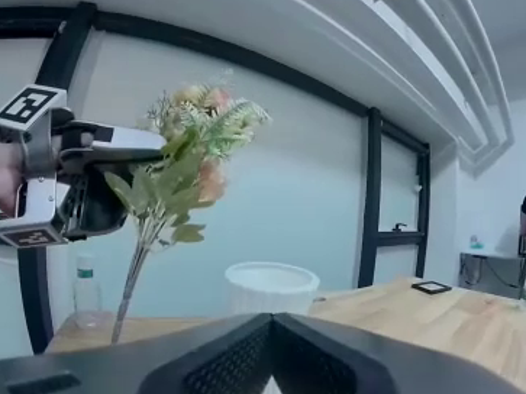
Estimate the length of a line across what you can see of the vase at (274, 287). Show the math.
Physical size ≈ 6.7 cm
Endpoints: (228, 287), (318, 287)
Apparent size = 318 - 228 = 90 px
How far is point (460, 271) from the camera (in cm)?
188.4
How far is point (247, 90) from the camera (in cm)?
99.2
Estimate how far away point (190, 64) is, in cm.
85.0
